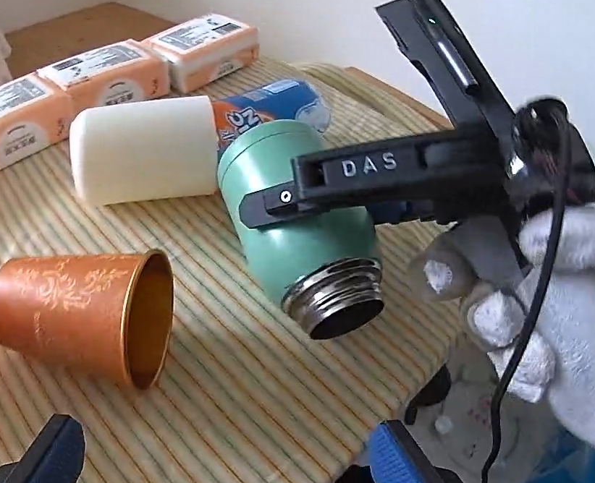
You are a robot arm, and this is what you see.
From the camera's point of view, which is nearer: the green cup at pixel (308, 250) or the point at pixel (147, 161)? Answer in JSON.

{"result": "green cup"}

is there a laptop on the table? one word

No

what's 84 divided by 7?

It's 12

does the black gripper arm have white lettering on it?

Yes, it says DAS.

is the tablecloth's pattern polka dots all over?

No, the tablecloth is striped.

